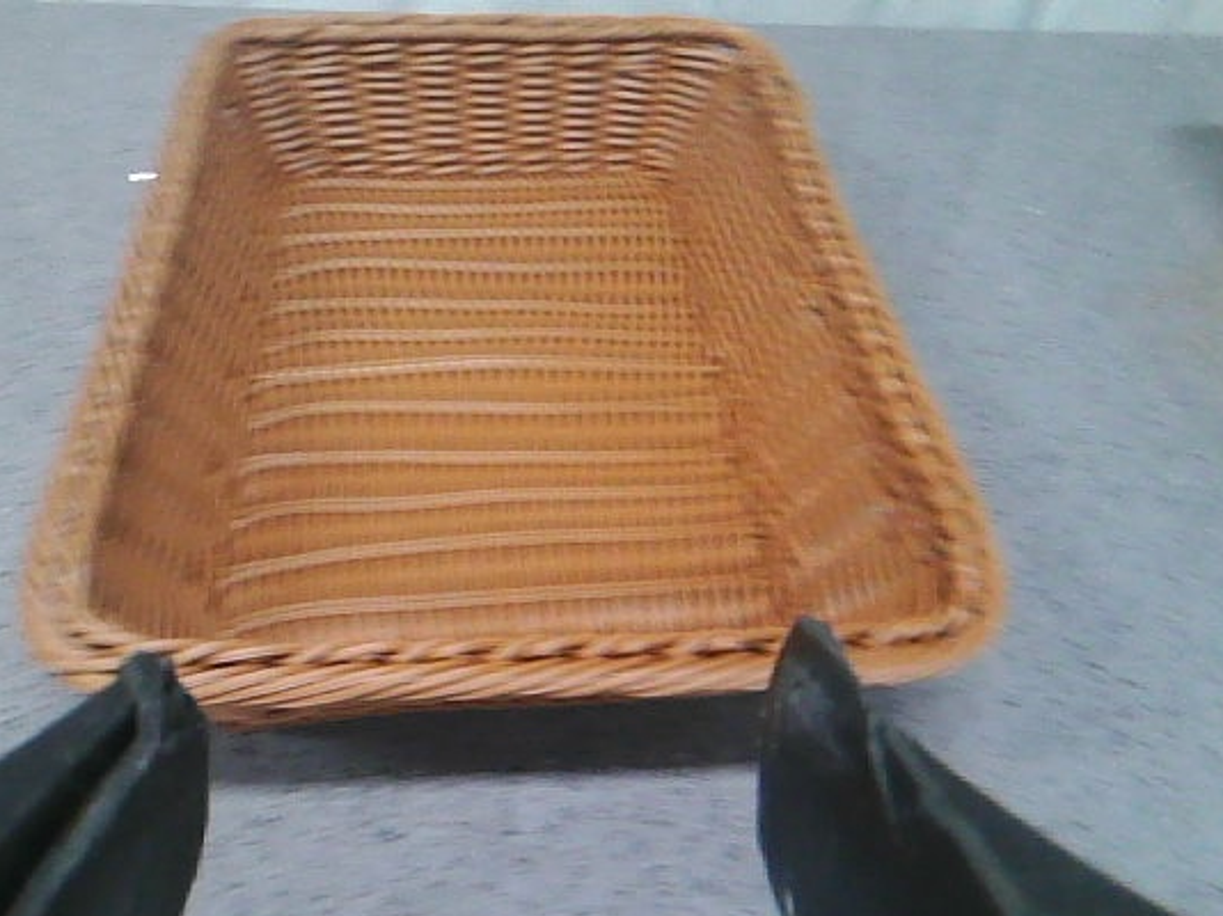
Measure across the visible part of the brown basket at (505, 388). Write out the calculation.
Real size ≈ 24.3 cm
Edge pixels: (85, 382), (896, 329)
Apparent size = √((896 − 85)² + (382 − 329)²) = 813 px
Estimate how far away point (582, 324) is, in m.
0.435
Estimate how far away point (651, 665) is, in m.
0.261
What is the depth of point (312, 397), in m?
0.401
